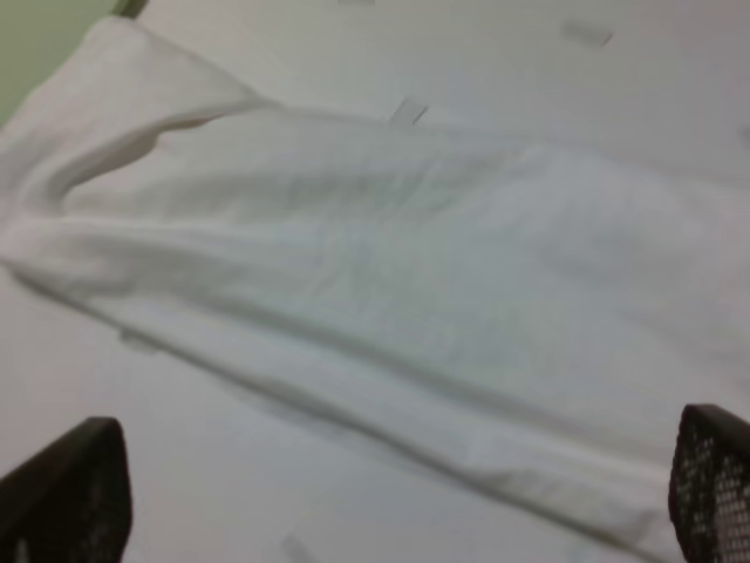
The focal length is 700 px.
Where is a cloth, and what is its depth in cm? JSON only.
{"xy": [509, 310], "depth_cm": 39.7}
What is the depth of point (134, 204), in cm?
45.8
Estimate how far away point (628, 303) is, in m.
0.384
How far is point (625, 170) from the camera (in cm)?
41.4
